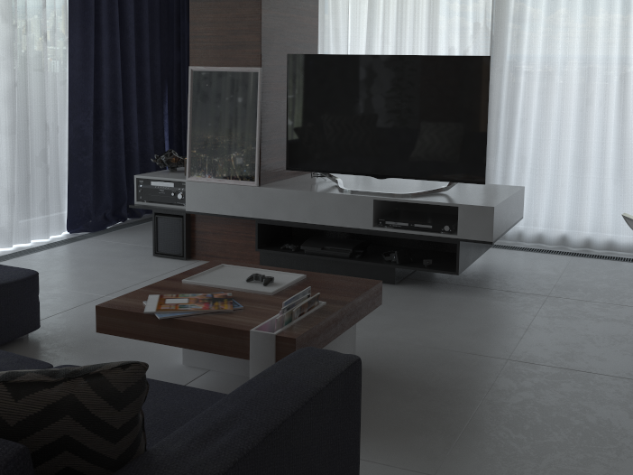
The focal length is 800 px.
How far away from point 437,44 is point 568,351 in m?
2.91

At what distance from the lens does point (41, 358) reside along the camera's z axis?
336cm

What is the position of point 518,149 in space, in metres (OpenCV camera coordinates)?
(1.43, -0.62, 5.54)

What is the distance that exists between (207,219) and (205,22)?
1209 mm

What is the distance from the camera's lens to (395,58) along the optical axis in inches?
175

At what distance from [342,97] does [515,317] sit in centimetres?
161

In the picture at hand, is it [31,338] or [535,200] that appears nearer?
[31,338]

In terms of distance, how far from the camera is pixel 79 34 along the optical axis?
5.62 metres

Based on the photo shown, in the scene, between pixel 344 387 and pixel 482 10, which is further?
pixel 482 10

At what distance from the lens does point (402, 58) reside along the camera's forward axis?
4.42 m

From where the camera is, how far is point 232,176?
4.80m

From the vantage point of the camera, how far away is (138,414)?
1414 mm

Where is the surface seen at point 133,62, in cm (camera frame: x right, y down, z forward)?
(-141, -135, 610)

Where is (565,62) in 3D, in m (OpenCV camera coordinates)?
(1.69, -1.18, 5.29)

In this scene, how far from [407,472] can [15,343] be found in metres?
1.92

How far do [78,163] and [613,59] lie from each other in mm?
3794

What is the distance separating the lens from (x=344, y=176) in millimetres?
5258

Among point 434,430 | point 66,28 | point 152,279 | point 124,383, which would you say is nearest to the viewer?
point 124,383

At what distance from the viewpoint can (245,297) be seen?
119 inches

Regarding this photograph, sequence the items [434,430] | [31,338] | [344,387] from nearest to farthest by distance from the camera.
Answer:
[344,387]
[434,430]
[31,338]

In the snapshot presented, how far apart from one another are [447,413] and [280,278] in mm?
869

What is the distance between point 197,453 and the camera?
4.80 ft

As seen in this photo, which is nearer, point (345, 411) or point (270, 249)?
point (345, 411)
